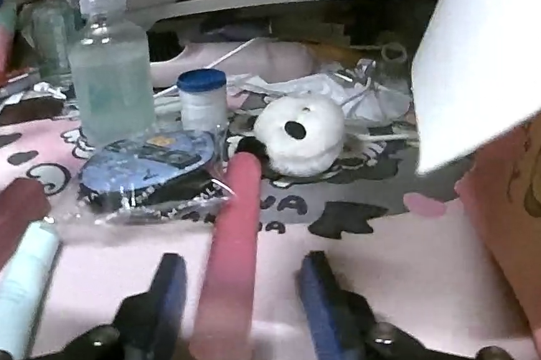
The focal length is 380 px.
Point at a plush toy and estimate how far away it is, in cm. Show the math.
Position in the image: (301, 131)
Edges: (255, 136), (343, 136)
Size in pixels = 343 - 255 = 88 px
Real size ≈ 4.3 cm
Depth = focal length × real size / size in pixels = 380 × 4.3 / 88 = 18.6 cm
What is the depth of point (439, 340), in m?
0.103
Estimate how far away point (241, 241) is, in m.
0.128
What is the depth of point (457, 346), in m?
0.100
